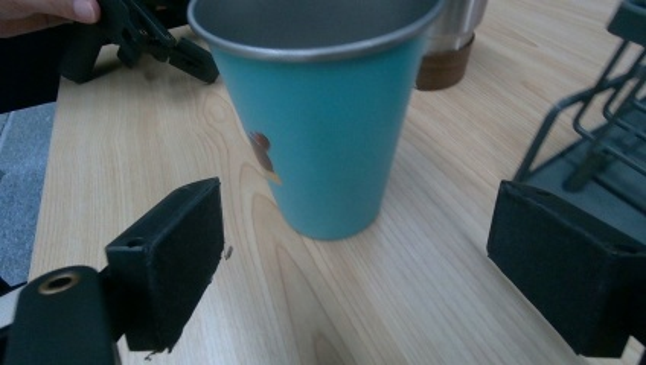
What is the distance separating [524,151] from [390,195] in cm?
9.5

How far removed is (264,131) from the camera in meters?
0.121

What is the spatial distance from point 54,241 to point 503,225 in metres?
0.229

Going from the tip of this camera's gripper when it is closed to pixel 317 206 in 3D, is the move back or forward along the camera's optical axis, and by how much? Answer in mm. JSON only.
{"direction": "forward", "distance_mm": 39}

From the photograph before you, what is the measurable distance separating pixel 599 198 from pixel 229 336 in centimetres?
18.7

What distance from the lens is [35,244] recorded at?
0.190 m

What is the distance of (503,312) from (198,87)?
276 millimetres

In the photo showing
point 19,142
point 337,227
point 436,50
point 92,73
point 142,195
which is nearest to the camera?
point 337,227

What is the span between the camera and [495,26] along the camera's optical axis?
12.84 inches

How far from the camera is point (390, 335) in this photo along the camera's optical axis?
0.144 metres

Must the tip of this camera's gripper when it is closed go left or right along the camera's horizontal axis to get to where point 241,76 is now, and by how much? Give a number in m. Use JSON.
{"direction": "left", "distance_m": 0.034}

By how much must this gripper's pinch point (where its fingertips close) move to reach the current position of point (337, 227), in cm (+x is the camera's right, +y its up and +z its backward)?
(-0.1, -1.6, -5.4)

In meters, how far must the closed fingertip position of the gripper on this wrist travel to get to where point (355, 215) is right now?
0.052

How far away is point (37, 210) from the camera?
103.2cm

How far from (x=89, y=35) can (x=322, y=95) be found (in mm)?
289

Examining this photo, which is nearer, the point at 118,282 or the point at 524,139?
the point at 118,282

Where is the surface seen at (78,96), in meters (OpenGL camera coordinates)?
(-0.218, 0.077, -0.294)

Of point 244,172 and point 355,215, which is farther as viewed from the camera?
point 244,172

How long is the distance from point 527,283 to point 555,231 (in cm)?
1.6

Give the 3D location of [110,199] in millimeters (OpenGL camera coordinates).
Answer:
(-134, -11, -208)

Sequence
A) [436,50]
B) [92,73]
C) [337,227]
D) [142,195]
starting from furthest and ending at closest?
[92,73] → [436,50] → [142,195] → [337,227]

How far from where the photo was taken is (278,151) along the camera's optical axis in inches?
5.00

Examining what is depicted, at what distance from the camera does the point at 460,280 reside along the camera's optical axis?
158 millimetres

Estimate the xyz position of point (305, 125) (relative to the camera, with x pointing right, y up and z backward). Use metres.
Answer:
(-0.006, 0.019, -0.113)

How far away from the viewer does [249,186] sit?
20.7 centimetres

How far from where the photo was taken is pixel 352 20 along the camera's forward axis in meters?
0.152

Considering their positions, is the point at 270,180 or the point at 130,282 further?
the point at 270,180
